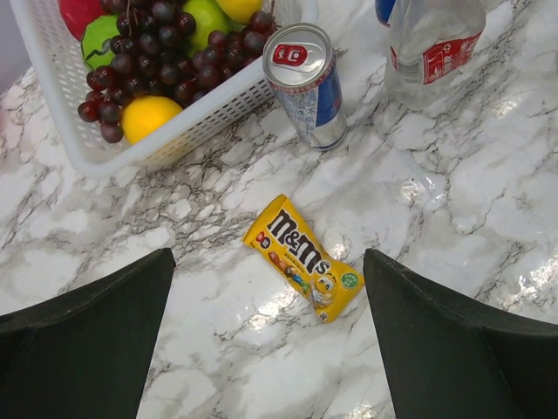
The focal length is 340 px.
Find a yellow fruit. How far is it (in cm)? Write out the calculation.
Position in the image: (148, 113)
Edges: (123, 129), (168, 98)
Size in pixels = sqrt((168 - 123)**2 + (129 - 98)**2) = 55 px
Real size ~ 5.6 cm
Distance = focal length * real size / size in pixels = 340 * 5.6 / 55 = 34.6 cm
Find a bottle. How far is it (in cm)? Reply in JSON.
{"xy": [434, 34], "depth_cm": 22.4}
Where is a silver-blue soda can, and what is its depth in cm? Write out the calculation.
Position in the image: (299, 56)
Edges: (274, 93), (338, 81)
Size in pixels = sqrt((338 - 274)**2 + (93 - 81)**2) = 65 px
Real size ~ 4.9 cm
Distance = focal length * real size / size in pixels = 340 * 4.9 / 65 = 25.6 cm
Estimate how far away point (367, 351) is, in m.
0.321
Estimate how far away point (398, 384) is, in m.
0.108
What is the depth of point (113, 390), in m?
0.100
